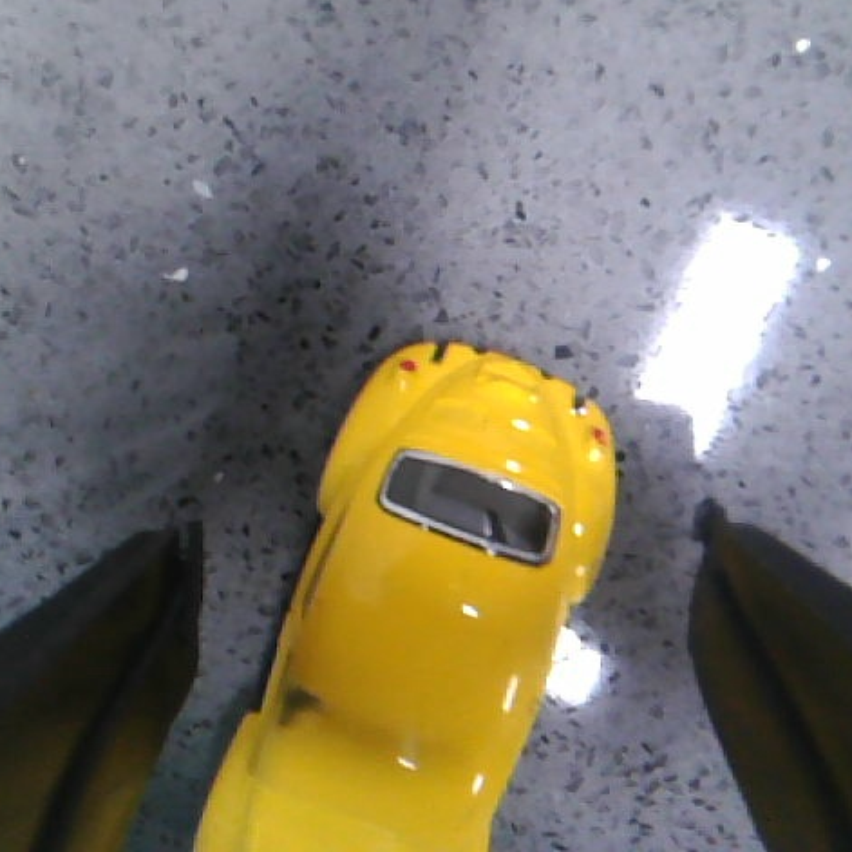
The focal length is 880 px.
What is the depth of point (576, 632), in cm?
16.2
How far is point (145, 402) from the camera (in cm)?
16.4
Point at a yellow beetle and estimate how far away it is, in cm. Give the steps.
Position in the image: (467, 494)
Edges: (299, 584), (548, 672)
Size in the image = sqrt((548 - 299)**2 + (672 - 584)**2) = 264 px
Real size ~ 3.9 cm
Depth = focal length * real size / size in the image = 880 * 3.9 / 264 = 13.0 cm
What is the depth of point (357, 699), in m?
0.123
